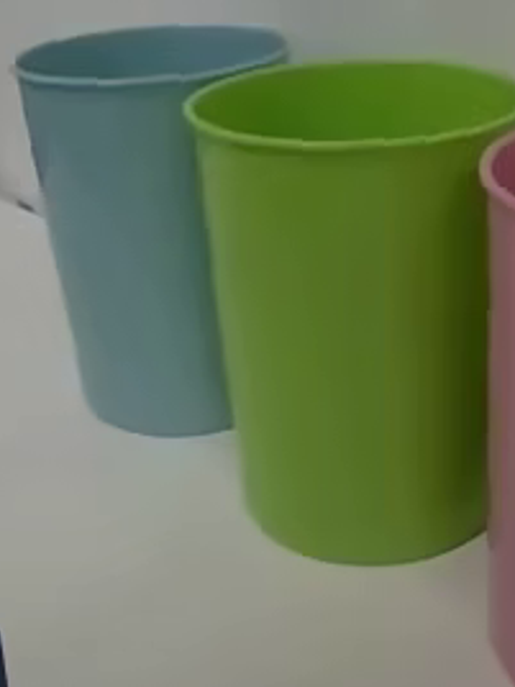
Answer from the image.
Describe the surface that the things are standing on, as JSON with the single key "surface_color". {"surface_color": "white"}
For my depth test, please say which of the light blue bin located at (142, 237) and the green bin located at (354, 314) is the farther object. The light blue bin
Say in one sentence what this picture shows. A light blue bin, a green bin and part of a pink bin stand on a plain whitish surface.
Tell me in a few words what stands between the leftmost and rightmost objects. a green bin
